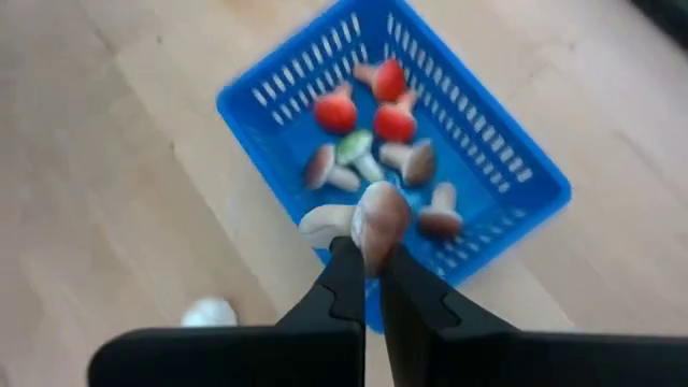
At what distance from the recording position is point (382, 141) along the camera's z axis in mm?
223

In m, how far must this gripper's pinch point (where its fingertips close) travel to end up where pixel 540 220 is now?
0.090

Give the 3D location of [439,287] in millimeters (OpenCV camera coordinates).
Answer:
(20, 20, 75)

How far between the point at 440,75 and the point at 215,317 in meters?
0.188

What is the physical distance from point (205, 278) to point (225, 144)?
9.3 centimetres

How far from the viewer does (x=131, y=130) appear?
25.7 centimetres

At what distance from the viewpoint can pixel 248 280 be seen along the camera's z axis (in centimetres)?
22.9

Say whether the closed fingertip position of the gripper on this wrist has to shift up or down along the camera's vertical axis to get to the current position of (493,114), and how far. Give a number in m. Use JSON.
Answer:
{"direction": "up", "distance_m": 0.058}

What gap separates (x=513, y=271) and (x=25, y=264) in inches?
13.35

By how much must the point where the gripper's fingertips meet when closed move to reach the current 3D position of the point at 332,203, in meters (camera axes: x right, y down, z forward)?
(-0.019, -0.013, 0.114)

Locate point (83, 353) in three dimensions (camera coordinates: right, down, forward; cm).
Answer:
(-18.1, 10.9, 23.9)

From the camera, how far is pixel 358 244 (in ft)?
0.337

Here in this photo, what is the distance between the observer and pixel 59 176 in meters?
0.260

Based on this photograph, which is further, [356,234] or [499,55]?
[499,55]

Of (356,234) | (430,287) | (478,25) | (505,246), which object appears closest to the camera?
(430,287)

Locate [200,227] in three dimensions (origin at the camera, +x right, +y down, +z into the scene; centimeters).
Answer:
(-10.0, 2.2, 23.9)

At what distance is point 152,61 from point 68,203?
0.403ft

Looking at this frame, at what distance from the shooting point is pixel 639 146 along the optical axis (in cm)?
20.7

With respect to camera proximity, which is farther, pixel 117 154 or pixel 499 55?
pixel 117 154

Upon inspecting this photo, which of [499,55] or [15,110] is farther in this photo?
[15,110]

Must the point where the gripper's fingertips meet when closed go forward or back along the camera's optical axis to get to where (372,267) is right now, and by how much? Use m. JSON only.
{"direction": "back", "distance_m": 0.024}

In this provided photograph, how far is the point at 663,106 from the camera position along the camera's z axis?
0.681 feet

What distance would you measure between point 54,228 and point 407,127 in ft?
0.868

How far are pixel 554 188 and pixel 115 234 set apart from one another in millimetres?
276

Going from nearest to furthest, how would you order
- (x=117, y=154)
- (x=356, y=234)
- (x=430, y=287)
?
(x=430, y=287) → (x=356, y=234) → (x=117, y=154)

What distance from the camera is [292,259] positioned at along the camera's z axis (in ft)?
0.745

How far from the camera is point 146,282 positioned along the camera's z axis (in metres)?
0.239
